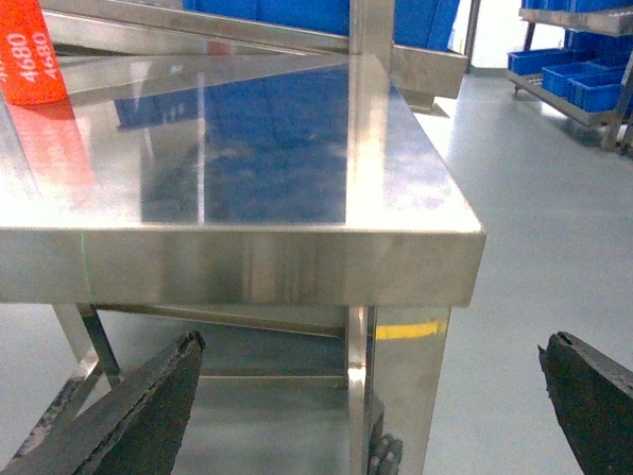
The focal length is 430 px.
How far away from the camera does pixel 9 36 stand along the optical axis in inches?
14.01

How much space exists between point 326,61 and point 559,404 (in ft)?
1.933

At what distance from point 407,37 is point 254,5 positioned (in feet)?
0.853

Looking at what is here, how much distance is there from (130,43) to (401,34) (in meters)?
0.438

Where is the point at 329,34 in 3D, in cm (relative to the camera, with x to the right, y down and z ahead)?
(2.2, -33.0, 69.7)

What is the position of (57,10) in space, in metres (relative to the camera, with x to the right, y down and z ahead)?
(-0.390, -0.344, 0.665)

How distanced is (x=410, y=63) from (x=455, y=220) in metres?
0.590

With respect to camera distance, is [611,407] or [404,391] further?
[404,391]

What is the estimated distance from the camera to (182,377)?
9.3cm

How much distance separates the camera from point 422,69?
0.707 metres

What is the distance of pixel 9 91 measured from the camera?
1.254ft

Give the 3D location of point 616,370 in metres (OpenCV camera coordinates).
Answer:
(0.058, 0.026, 0.080)

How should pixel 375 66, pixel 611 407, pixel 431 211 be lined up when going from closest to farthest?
1. pixel 611 407
2. pixel 431 211
3. pixel 375 66

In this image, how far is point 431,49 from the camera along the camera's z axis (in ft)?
2.364

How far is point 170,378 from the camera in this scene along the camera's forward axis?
8.7 centimetres

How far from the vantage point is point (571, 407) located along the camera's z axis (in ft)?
0.282

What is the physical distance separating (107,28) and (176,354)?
73.3cm

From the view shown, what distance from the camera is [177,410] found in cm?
9.1

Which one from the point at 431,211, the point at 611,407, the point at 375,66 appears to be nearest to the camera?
the point at 611,407

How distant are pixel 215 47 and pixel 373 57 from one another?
0.253 m

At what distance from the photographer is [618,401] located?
73 millimetres

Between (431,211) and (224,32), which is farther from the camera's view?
(224,32)

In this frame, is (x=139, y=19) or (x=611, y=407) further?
(x=139, y=19)
